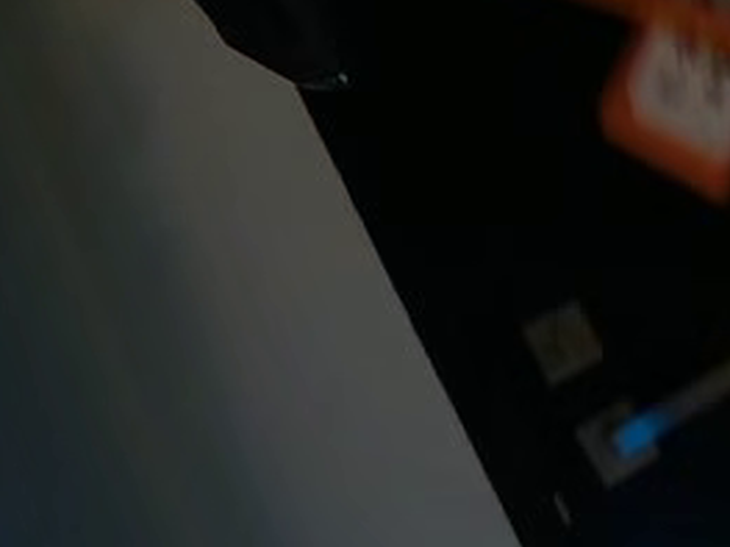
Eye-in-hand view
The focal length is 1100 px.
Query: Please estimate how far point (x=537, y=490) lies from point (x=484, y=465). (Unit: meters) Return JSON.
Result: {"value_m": 0.047}
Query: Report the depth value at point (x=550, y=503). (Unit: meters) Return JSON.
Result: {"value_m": 0.885}
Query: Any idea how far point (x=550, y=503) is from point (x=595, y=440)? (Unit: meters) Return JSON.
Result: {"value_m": 0.062}
